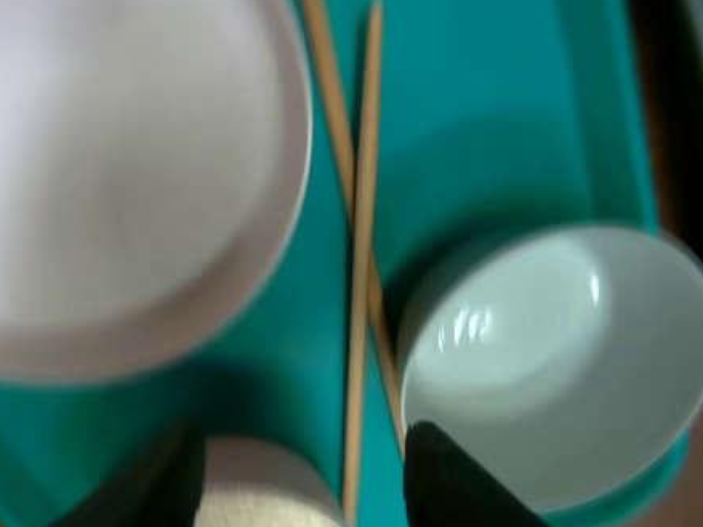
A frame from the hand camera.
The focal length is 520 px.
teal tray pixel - [498, 112]
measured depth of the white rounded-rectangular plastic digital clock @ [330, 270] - not in frame
